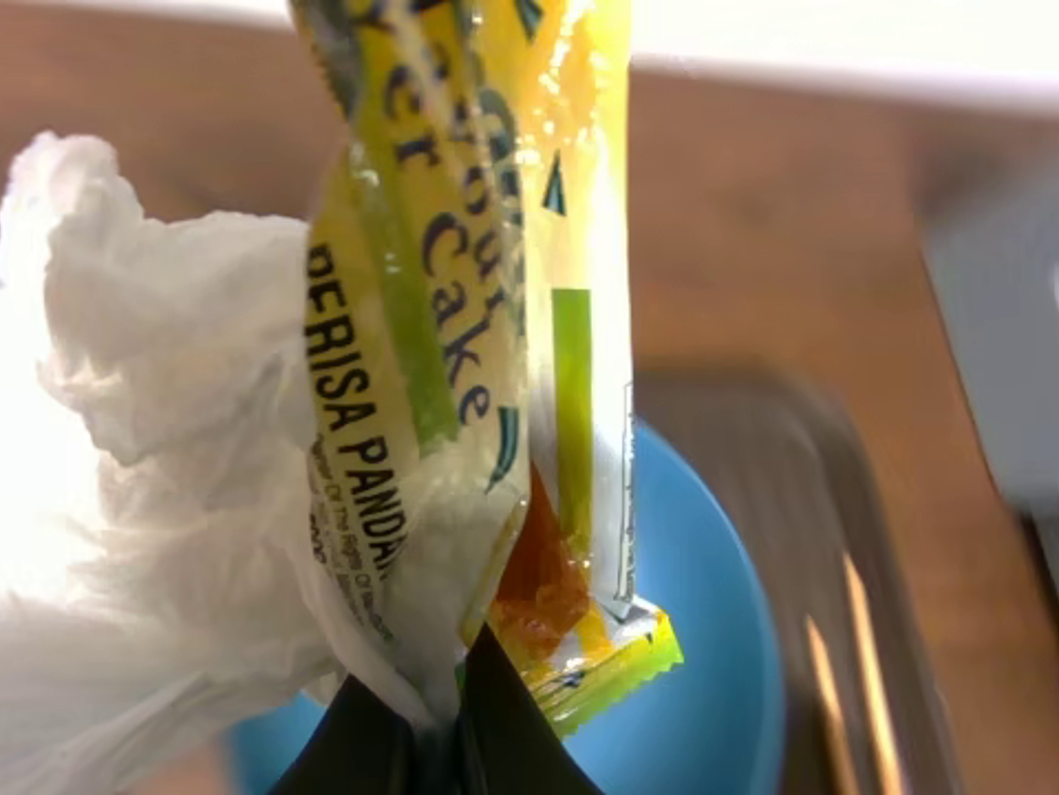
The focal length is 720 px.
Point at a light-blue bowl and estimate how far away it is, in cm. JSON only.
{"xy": [687, 740], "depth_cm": 27.4}
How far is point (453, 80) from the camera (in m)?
0.08
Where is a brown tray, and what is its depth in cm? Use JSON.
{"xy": [764, 440], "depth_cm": 35.5}
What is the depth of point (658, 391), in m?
0.35
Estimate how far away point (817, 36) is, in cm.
41.1
